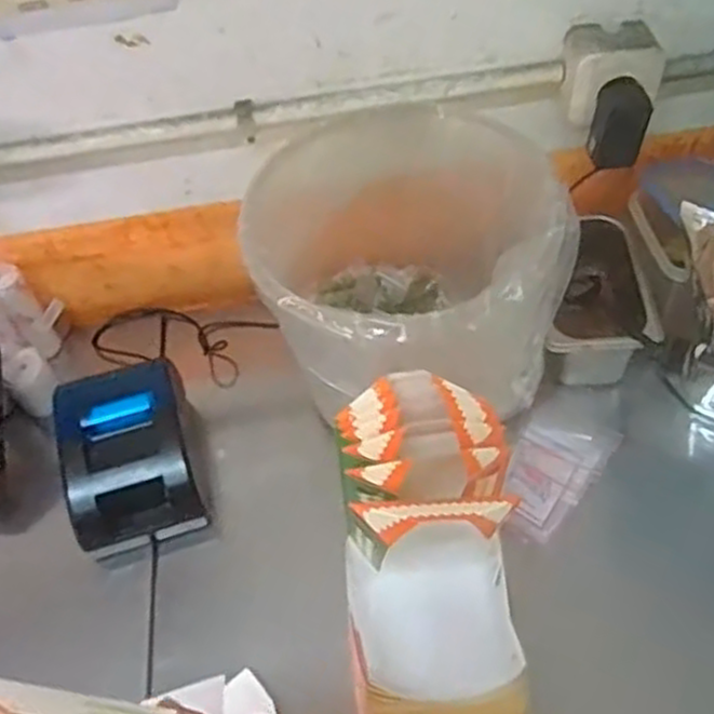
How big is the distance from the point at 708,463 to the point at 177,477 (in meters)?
0.618

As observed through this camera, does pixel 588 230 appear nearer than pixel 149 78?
No

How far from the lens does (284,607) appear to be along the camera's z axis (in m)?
0.895

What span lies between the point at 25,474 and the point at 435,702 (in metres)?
0.478

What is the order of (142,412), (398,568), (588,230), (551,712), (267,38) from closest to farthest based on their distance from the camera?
(398,568) < (267,38) < (142,412) < (588,230) < (551,712)

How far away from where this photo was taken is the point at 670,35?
71.2cm

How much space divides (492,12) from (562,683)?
977mm

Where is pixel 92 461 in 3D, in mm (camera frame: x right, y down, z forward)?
(-237, 93, 750)

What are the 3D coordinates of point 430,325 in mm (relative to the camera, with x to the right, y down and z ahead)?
(53, -23, 577)

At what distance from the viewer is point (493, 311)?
0.590m

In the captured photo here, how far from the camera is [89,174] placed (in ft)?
2.535

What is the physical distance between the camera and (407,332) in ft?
1.883

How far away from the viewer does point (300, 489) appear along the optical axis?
0.945 m

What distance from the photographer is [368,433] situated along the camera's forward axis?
523mm

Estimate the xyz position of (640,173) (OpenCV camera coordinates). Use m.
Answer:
(0.299, -0.194, 0.828)

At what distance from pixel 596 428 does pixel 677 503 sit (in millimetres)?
552

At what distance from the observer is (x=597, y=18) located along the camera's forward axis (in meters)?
0.692

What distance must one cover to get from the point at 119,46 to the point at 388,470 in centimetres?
43.2

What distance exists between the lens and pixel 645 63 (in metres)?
0.678

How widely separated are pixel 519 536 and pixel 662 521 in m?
0.633

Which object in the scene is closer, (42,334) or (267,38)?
(267,38)

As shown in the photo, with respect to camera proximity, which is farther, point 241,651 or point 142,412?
point 241,651

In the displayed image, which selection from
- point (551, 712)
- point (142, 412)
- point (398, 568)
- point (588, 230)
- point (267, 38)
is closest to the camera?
point (398, 568)
